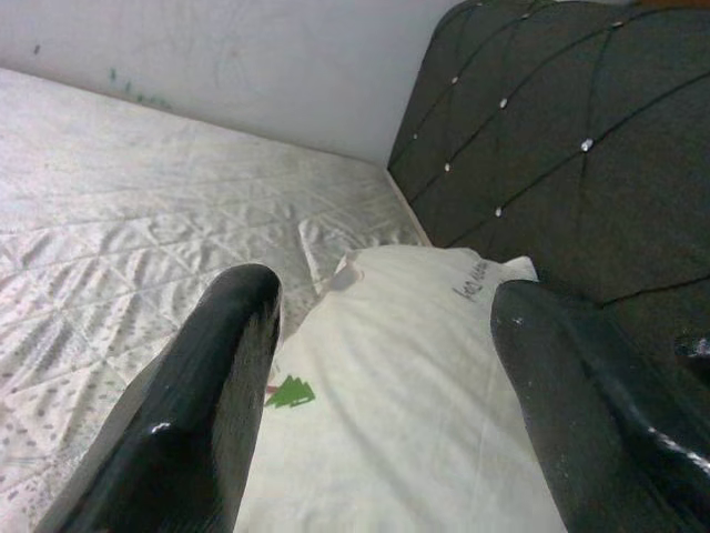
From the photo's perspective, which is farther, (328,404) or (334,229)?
(334,229)

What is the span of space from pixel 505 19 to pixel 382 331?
0.859 m

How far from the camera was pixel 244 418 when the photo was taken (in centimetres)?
7.7

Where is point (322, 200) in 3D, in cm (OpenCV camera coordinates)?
(-9.7, -16.0, 111.5)

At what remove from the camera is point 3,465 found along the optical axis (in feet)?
1.309

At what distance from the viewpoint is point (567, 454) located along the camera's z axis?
0.248 feet

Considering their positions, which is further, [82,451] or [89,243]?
[89,243]

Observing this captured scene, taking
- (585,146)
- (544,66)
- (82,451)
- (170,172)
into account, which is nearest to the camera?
(82,451)

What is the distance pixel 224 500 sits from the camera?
0.069 m

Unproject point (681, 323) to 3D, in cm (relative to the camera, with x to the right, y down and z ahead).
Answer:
(35.2, 6.4, 49.8)

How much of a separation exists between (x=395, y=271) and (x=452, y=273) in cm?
7.7

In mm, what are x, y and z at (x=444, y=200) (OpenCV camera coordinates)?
(194, -153, 1064)

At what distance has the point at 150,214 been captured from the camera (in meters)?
0.818

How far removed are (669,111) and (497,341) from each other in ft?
2.030

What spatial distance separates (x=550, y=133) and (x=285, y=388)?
615mm

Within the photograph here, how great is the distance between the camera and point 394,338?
459 mm

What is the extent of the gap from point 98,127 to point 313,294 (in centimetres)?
72.9

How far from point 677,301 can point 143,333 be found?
2.092 feet

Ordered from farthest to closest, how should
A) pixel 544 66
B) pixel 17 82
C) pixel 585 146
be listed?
pixel 17 82, pixel 544 66, pixel 585 146

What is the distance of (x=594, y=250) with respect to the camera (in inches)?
24.83

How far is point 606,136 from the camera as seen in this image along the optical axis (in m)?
0.647

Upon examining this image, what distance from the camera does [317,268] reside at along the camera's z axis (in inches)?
33.29
